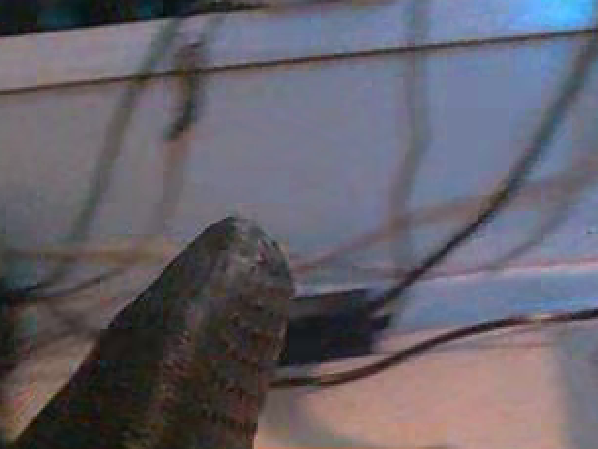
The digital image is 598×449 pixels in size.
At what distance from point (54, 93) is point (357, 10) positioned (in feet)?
0.726

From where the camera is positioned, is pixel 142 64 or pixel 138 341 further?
pixel 142 64

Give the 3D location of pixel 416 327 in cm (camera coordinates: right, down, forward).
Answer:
(8.1, 7.1, 54.3)

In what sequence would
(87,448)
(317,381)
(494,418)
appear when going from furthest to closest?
1. (317,381)
2. (494,418)
3. (87,448)

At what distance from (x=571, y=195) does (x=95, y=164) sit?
330mm

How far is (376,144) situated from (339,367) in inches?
5.75

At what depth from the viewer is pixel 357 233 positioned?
21.34 inches

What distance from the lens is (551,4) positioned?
0.470 meters

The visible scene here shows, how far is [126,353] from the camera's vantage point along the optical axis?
77 millimetres

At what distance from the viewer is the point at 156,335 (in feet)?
0.258

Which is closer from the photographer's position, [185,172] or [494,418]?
[494,418]

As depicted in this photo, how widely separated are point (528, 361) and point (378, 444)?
0.392 feet

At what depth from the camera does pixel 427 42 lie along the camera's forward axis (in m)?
0.495

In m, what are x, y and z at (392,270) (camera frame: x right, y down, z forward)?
(0.065, 0.032, 0.543)

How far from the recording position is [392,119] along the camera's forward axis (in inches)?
20.33

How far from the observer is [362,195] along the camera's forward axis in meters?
0.534

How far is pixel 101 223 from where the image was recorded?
592mm

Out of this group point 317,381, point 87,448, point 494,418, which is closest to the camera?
point 87,448

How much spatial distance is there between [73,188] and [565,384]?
364mm

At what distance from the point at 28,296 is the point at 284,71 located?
0.816 feet

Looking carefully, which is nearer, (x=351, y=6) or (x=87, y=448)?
(x=87, y=448)

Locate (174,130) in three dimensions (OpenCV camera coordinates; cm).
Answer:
(-8.3, -6.3, 55.6)

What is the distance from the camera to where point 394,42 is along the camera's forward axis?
1.641 feet
